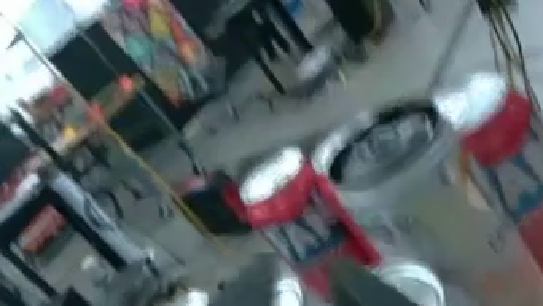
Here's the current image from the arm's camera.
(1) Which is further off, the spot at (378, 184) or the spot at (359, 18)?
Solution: The spot at (359, 18)
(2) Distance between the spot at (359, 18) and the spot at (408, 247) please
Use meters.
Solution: 4.3 m
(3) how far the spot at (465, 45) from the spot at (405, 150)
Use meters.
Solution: 3.2 m
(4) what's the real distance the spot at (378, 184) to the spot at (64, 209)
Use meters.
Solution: 3.3 m
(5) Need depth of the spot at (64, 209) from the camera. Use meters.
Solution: 3.2 m
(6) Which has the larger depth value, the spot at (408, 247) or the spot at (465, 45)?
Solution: The spot at (465, 45)
